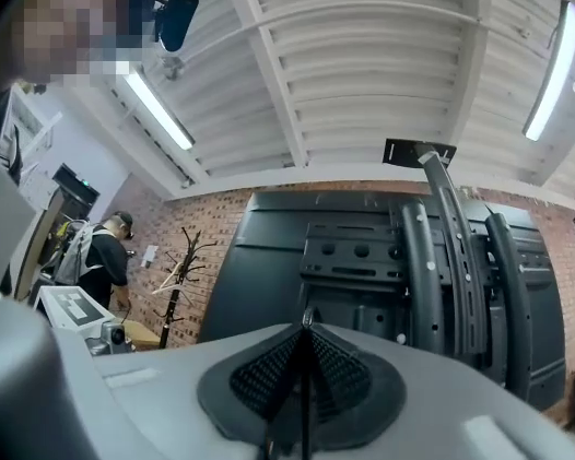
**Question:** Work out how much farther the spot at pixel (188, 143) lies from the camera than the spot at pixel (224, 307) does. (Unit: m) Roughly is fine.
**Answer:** 1.0 m

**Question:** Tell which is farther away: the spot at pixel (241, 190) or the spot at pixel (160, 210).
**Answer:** The spot at pixel (160, 210)

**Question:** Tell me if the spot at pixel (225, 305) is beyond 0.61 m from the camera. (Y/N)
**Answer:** N

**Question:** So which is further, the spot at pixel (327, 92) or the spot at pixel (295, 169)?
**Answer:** The spot at pixel (295, 169)

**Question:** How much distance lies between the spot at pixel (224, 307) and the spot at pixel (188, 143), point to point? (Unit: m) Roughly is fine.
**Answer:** 1.7 m

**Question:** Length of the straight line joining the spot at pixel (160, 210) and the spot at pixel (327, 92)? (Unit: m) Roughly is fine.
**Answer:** 2.7 m

